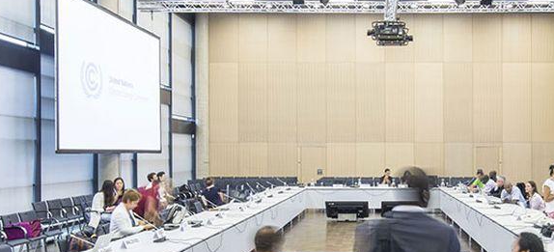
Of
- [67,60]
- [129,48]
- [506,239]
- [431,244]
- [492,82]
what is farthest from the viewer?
[492,82]

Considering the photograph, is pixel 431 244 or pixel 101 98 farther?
pixel 101 98

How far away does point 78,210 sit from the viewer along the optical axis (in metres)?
12.5

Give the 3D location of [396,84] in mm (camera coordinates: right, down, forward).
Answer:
(3413, -1182, 20925)

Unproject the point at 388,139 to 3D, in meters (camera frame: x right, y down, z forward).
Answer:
(3.19, 0.38, 20.85)

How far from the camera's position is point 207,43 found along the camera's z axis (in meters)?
21.7

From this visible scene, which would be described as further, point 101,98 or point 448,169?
point 448,169

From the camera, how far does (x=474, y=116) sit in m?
20.5

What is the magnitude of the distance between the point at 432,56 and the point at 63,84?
1194cm

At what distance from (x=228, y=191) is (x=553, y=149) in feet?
30.1

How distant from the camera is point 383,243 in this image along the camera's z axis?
106 inches

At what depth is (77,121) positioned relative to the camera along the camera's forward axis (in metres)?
12.2

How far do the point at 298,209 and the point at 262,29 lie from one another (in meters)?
6.55

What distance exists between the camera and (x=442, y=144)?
20584 millimetres

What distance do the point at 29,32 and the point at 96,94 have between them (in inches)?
55.2

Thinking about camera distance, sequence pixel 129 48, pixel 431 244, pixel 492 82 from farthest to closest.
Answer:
pixel 492 82
pixel 129 48
pixel 431 244

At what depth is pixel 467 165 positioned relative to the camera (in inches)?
804

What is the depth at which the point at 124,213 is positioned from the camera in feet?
26.5

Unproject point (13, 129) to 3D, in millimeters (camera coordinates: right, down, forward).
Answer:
(-4069, 87, 12188)

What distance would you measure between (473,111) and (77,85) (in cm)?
1200

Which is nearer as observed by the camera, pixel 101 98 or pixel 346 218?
pixel 101 98

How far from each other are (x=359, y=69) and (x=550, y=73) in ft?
17.8

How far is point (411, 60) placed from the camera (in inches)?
822
